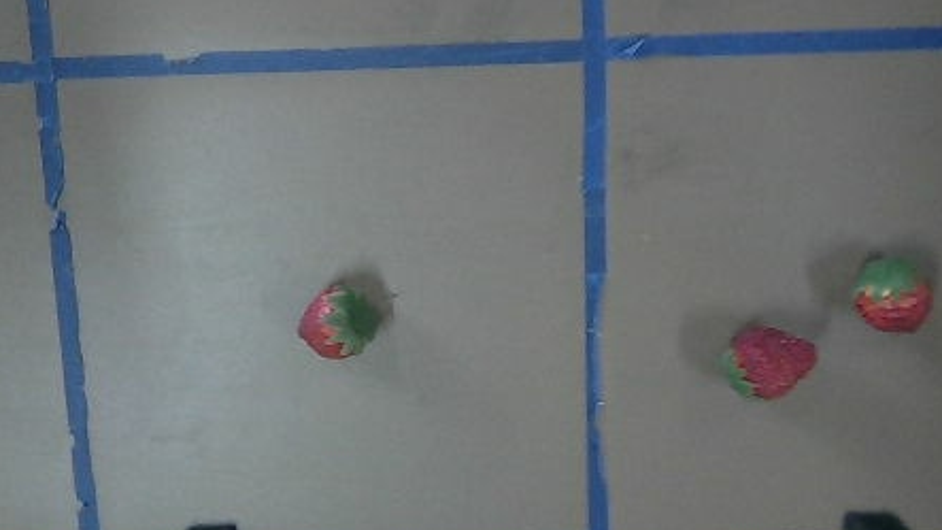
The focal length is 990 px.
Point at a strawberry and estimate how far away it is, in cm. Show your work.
Position in the image: (766, 362)
Endpoints: (728, 350), (800, 377)
Size in the image = √((800 − 728)² + (377 − 350)²) = 77 px
True size ≈ 3.1 cm
Distance = focal length × true size ÷ size in the image = 990 × 3.1 ÷ 77 = 39.9 cm
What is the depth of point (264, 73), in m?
0.436
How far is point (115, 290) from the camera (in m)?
0.455
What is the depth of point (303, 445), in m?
0.466
